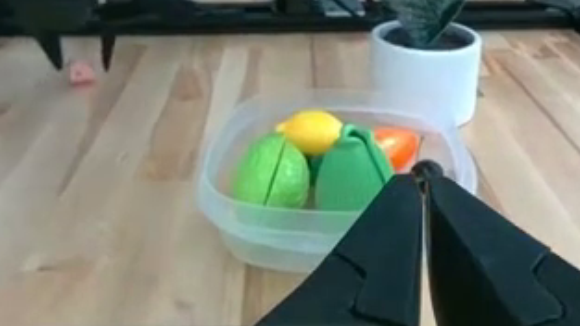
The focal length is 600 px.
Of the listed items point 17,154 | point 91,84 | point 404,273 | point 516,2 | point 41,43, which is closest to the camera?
point 404,273

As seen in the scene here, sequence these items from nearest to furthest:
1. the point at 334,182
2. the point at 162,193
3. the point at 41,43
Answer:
the point at 334,182 < the point at 162,193 < the point at 41,43

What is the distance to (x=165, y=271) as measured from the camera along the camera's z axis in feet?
1.24

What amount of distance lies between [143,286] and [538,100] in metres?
0.40

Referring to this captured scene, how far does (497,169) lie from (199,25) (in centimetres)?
43.3

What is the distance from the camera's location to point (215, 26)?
0.74 metres

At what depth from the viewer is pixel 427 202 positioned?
94 mm

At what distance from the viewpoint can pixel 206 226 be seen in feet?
1.35

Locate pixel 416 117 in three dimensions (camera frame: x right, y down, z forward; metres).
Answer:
(0.097, -0.035, 0.455)

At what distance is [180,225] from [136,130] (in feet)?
0.48

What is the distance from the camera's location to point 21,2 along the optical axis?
1.686ft

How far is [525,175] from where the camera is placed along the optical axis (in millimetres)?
445

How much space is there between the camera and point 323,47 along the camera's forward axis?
695 mm

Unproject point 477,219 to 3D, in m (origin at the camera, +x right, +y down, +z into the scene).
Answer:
(0.026, 0.008, 0.084)

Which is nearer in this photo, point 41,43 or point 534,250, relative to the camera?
point 534,250

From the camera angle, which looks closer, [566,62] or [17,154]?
[17,154]

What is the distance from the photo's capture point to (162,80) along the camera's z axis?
0.62 m

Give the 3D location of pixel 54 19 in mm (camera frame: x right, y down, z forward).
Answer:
(-191, -119, 516)

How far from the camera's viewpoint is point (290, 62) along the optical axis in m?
0.66

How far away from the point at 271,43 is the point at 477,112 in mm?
272

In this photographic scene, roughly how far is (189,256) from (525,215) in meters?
0.22

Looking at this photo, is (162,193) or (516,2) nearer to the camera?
(162,193)
